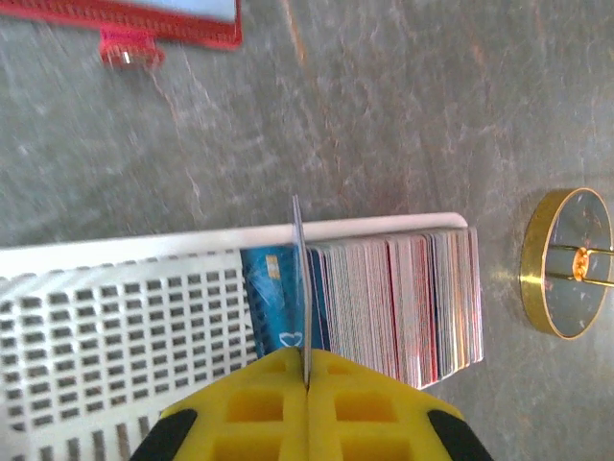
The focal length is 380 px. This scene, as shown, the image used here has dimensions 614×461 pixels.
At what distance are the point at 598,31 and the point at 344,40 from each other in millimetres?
358

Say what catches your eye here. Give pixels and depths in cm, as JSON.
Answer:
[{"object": "white tray", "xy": [115, 259], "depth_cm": 13.5}]

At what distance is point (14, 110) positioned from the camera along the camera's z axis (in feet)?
0.488

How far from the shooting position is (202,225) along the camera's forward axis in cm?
19.2

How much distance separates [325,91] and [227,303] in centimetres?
13.6

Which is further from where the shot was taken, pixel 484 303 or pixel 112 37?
pixel 484 303

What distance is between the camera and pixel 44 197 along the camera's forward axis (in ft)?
0.511

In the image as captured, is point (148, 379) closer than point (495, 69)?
Yes

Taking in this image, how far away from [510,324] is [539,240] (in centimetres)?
8.3

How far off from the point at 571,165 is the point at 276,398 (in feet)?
1.460

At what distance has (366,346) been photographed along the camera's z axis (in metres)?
0.181

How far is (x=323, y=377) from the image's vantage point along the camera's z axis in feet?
0.247

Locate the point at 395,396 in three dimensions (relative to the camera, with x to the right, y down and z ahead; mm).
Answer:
(16, 31, 69)

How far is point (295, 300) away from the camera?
0.174 meters

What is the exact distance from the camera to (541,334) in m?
0.389

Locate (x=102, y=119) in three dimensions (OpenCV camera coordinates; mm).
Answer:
(-93, -48, 165)

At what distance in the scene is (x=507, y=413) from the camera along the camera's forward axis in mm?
364

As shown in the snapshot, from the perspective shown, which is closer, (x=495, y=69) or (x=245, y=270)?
(x=245, y=270)
